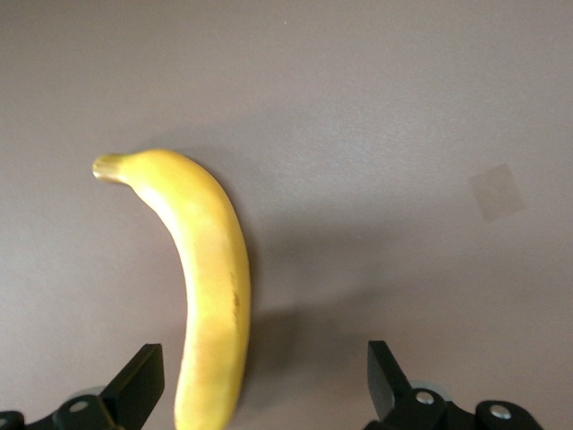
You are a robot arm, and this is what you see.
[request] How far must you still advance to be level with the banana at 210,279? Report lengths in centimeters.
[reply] 3.8 centimeters
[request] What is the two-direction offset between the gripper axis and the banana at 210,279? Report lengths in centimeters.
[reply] Left 3.5 centimeters; up 2.4 centimeters
